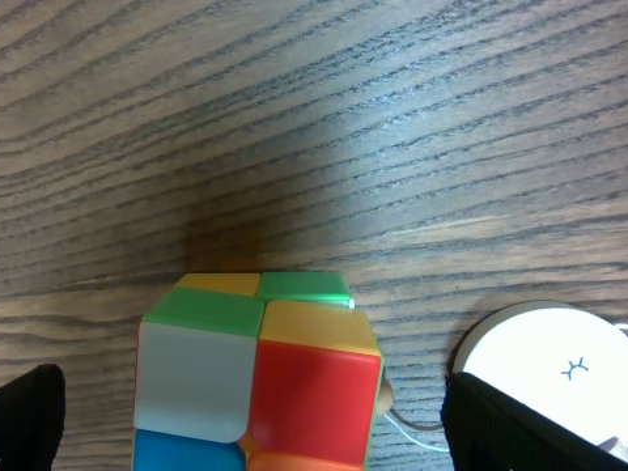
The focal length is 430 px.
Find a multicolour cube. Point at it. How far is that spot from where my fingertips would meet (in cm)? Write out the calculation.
Where the fingertips would meet: pixel (252, 387), depth ~ 9.5 cm
Multicolour cube: pixel (259, 365), depth ~ 8.8 cm
Forward = object depth - fingertip depth = 8.8 - 9.5 = -0.7 cm
Right of the fingertips ~ 0.2 cm
Down from the fingertips ~ -0.7 cm
Straight-line distance = sqrt(forward**2 + right**2 + down**2) = sqrt((-0.7)**2 + 0.2**2 + (-0.7)**2) = 1.0 cm
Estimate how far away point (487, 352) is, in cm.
12.2
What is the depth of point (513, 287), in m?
0.126
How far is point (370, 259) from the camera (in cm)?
12.9
